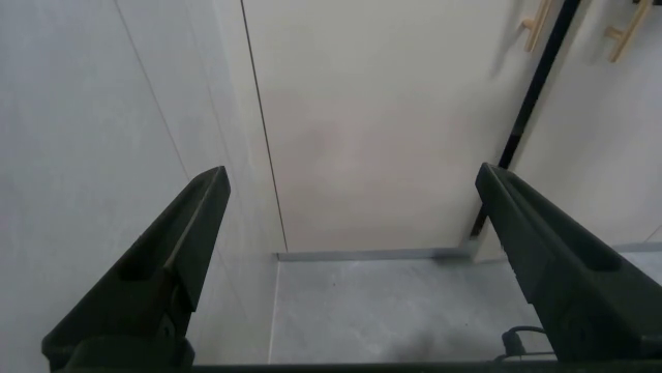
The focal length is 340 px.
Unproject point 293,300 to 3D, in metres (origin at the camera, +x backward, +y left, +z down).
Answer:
(-0.756, 0.085, 0.249)

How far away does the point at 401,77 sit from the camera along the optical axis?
462mm

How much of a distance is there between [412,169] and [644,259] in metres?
0.691

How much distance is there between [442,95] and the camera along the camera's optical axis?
484 millimetres

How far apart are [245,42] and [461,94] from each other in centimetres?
30.5

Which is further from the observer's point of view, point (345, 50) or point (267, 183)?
point (267, 183)

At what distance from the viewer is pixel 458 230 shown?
2.284 feet

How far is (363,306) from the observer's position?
758 millimetres

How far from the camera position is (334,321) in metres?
0.735

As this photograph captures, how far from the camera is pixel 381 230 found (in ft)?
2.279

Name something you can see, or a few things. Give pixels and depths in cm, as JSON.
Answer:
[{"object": "floor", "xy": [373, 310], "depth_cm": 75.3}]

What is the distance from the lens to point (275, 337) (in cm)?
70.7

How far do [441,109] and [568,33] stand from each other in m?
0.172

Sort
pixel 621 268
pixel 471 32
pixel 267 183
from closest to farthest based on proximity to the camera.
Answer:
pixel 621 268 → pixel 471 32 → pixel 267 183

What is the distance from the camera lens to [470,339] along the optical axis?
2.348ft

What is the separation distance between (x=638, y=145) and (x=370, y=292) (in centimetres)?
56.0

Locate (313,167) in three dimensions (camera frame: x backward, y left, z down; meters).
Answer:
(-0.574, 0.029, -0.038)

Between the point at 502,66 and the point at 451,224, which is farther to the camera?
the point at 451,224
